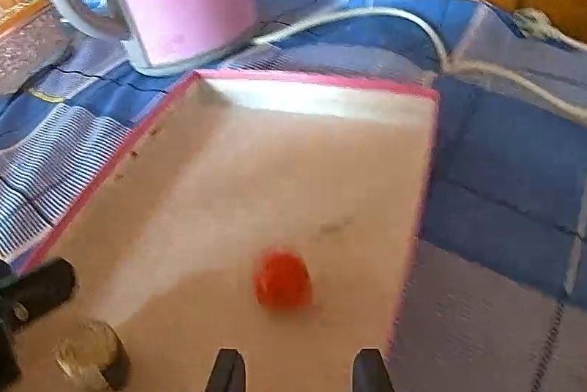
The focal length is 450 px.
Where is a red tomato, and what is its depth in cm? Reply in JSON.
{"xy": [280, 280], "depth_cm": 20.2}
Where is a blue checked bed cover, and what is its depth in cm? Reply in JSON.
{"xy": [525, 297], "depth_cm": 20.2}
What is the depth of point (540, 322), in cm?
19.1
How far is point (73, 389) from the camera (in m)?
0.192
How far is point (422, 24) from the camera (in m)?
0.389
